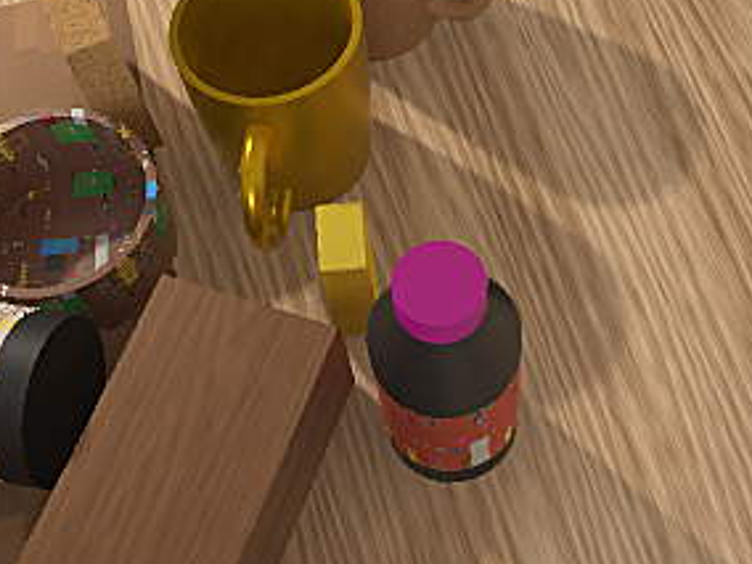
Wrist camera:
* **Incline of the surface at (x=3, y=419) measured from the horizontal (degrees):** 35°
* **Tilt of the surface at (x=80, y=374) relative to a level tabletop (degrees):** 90°
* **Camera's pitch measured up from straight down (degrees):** 29°
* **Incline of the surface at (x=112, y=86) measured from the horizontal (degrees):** 90°
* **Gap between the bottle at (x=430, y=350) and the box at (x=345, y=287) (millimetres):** 23 mm
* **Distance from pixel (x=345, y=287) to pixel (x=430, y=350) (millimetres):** 87 mm
